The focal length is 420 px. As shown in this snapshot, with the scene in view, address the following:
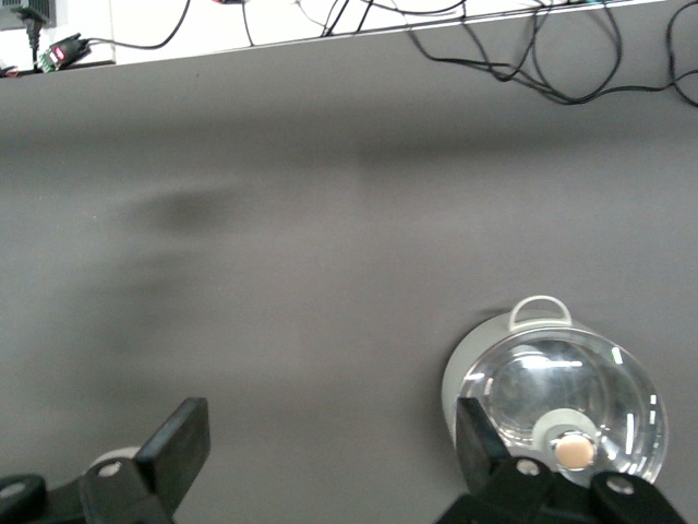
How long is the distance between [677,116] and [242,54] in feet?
2.115

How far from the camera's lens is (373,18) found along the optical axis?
25.09 inches

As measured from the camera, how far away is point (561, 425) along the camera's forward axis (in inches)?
17.75

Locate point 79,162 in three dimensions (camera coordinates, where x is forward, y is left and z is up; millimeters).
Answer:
(698, 456, 169)

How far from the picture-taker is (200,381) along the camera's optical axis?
26.85 inches

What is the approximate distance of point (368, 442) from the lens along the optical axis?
0.651m

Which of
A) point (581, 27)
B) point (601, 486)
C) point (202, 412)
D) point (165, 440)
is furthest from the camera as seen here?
point (581, 27)

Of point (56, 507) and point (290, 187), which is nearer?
point (56, 507)

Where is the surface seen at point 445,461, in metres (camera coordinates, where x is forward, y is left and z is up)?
(0.638, -0.142, -0.300)

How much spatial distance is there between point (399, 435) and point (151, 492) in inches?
23.51

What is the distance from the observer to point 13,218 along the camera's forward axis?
0.716m

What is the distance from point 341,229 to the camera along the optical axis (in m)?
0.647

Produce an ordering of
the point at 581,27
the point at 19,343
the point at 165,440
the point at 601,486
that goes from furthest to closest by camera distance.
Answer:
1. the point at 19,343
2. the point at 581,27
3. the point at 165,440
4. the point at 601,486

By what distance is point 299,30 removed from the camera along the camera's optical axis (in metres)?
0.652

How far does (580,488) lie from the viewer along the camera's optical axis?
0.343 ft

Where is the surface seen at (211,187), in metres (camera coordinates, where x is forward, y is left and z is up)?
(0.671, 0.225, 0.121)

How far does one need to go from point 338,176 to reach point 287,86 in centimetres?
16.2

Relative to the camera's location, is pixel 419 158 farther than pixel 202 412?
Yes

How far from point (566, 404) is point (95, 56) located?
91.0cm

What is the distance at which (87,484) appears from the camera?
0.335ft

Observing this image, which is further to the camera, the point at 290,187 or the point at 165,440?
the point at 290,187

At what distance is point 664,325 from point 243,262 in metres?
0.627

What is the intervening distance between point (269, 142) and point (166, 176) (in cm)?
18.0
